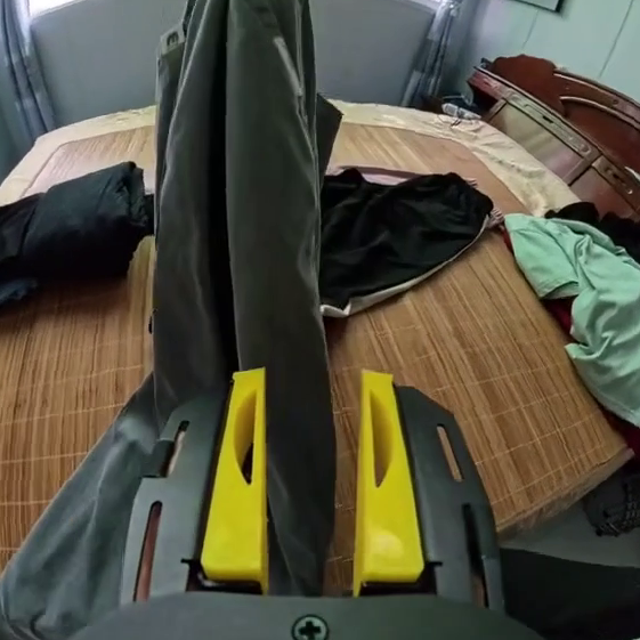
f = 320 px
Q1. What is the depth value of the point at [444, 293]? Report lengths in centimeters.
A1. 70.4

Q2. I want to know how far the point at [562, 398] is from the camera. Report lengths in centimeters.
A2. 59.0

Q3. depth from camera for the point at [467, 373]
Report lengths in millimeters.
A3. 578

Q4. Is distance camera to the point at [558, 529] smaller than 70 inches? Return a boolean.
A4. True

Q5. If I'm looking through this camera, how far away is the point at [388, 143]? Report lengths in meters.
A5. 1.221

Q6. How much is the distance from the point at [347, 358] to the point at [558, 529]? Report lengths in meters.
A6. 1.293

